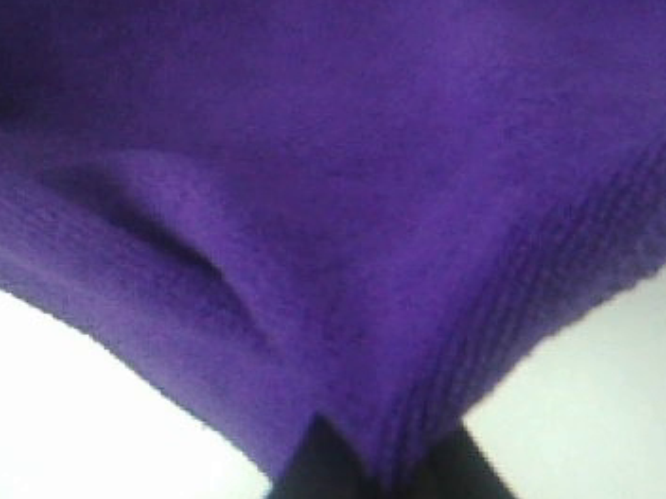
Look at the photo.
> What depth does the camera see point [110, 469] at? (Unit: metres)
~0.347 metres
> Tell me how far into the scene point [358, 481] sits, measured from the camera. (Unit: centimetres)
~9.3 centimetres
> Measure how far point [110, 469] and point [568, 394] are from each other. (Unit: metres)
~0.169 metres
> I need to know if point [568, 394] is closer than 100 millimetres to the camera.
nope
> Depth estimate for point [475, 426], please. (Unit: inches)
~11.2 inches
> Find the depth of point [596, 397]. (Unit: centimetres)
~26.7 centimetres
